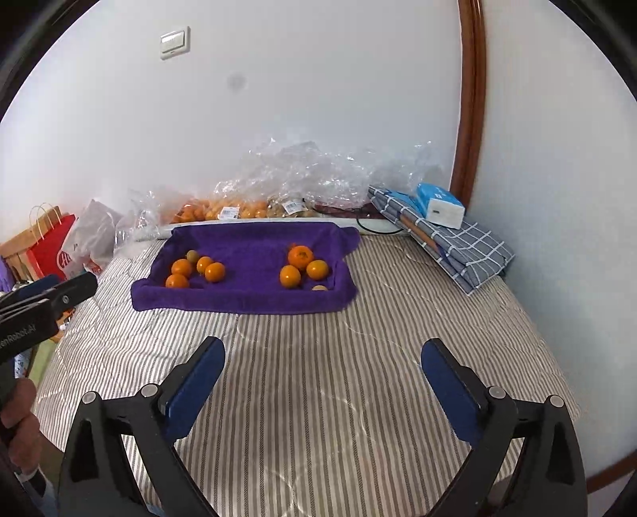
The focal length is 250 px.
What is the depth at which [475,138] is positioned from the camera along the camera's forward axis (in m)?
0.518

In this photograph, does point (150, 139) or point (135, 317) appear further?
point (150, 139)

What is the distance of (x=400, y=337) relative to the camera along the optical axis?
31.5cm

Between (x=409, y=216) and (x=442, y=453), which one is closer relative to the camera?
(x=442, y=453)

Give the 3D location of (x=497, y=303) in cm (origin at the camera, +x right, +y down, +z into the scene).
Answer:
(31.5, 6.0, 36.1)

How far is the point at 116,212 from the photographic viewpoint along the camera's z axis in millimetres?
595

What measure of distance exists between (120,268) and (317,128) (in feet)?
1.940

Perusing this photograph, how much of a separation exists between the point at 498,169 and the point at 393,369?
0.562 meters

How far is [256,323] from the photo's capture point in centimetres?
33.2

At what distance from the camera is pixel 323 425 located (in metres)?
0.222

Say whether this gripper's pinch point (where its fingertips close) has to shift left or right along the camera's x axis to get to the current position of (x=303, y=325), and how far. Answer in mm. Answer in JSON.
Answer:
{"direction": "left", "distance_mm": 29}

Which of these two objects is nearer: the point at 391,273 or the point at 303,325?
the point at 303,325

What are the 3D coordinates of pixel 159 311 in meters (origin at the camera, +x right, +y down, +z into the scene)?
(-0.270, 0.069, 0.336)

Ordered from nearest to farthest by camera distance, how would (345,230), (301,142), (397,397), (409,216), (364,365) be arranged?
(397,397) < (364,365) < (409,216) < (345,230) < (301,142)

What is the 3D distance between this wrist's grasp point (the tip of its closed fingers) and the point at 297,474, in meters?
0.171

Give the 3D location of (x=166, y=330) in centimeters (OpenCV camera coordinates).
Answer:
(-23.7, 9.1, 30.8)

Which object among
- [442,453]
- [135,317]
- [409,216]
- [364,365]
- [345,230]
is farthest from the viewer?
[345,230]

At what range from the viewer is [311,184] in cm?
55.1

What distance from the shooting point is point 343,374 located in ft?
0.895

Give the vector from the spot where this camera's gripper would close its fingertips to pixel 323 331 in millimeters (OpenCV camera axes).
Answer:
(-1, 46, 194)

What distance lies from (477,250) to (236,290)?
1.535ft

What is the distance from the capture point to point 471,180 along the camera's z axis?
594 millimetres

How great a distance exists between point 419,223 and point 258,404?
0.397 metres

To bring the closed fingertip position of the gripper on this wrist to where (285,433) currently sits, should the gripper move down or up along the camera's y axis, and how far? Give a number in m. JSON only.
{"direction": "down", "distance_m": 0.133}

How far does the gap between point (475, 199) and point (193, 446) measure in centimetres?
82.3

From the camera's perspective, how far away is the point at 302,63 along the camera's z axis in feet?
1.445

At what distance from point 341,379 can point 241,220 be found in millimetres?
392
